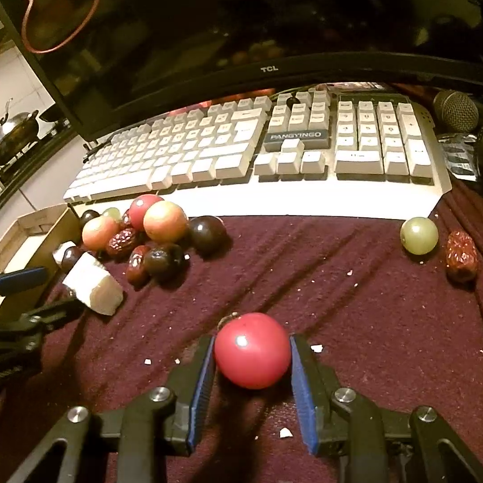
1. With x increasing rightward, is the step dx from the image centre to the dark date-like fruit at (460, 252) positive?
yes
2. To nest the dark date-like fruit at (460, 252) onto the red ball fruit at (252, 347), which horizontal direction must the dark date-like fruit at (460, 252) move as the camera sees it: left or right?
left
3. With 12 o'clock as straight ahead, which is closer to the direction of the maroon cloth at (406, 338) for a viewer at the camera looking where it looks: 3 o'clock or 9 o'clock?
3 o'clock
